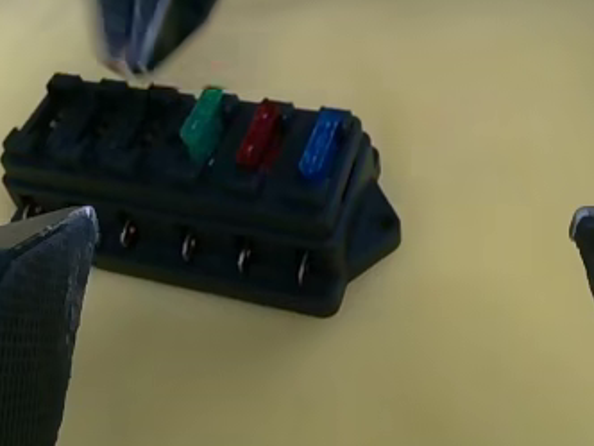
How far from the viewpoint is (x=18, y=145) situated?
0.594ft

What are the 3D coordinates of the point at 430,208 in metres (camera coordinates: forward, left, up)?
(0.192, -0.036, 0.004)

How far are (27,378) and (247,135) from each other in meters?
0.104

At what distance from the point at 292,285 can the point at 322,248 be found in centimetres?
1.5

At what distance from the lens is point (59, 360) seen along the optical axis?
0.085 metres

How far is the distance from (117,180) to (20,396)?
104 millimetres

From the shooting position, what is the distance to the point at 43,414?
0.261ft

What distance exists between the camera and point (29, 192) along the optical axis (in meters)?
0.185

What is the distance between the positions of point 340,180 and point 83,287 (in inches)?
3.15

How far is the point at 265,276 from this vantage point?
0.566ft

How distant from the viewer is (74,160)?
175 mm

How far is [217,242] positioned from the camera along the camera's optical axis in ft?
0.573

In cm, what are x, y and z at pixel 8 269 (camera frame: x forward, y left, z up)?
(7.1, 3.0, -0.5)

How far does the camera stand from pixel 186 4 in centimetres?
13.4

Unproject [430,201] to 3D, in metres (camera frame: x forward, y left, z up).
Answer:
(0.193, -0.036, 0.006)

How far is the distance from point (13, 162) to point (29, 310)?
0.119 metres

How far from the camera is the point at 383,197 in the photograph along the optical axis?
18.4cm
